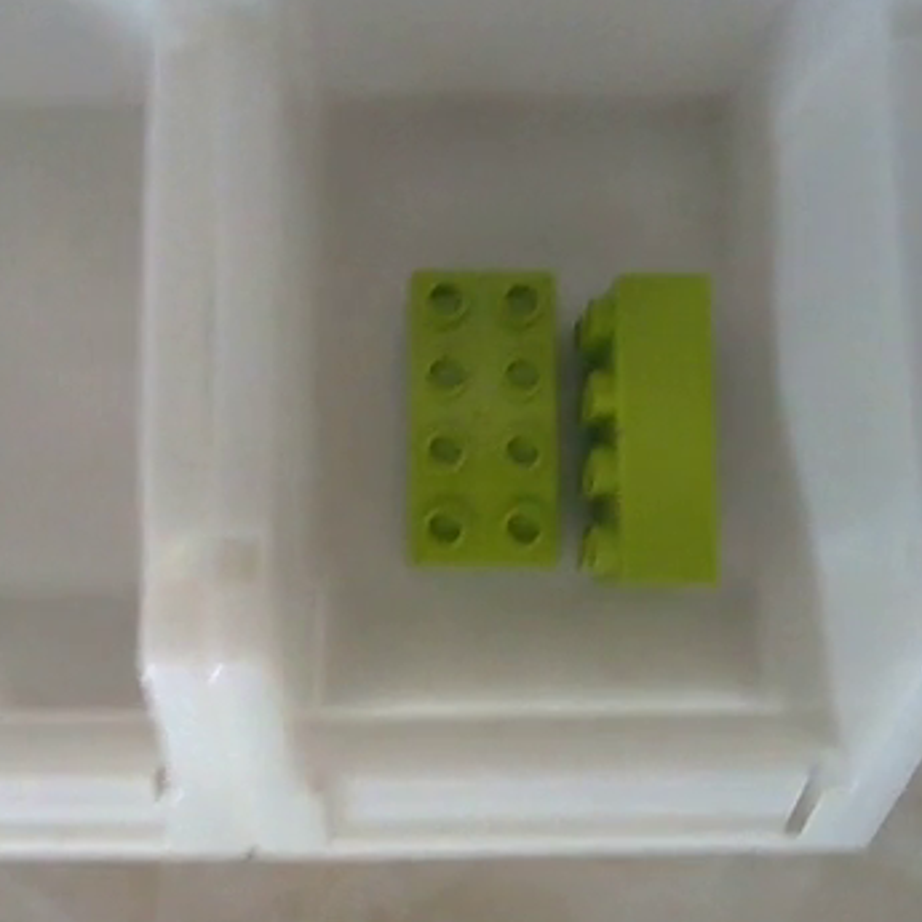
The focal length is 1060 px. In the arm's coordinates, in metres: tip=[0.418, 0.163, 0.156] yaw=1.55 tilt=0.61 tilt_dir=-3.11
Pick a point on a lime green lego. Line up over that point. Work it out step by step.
Lime green lego: at (479, 327)
Going straight down, the gripper lands at: (436, 735)
Gap right in the picture ≈ 0.009 m
Gap up in the picture ≈ 0.083 m
Picture right, in the arm's axes = (cos(yaw), sin(yaw)) = (cos(1.55), sin(1.55)) = (0.021, 1.000)
Picture up, in the arm's axes = (-sin(yaw), cos(yaw)) = (-1.000, 0.021)
Move = gap right × picture right + gap up × picture up = 0.009 × (0.021, 1.000) + 0.083 × (-1.000, 0.021) = (-0.083, 0.011) m
Target = tip + move = (0.418, 0.163) + (-0.083, 0.011) = (0.335, 0.174) m
Length of the move = √((-0.083)² + 0.011²) = 0.084 m
Lined up before moving (within 0.02 m)? 0.084 ≥ 0.02, so no
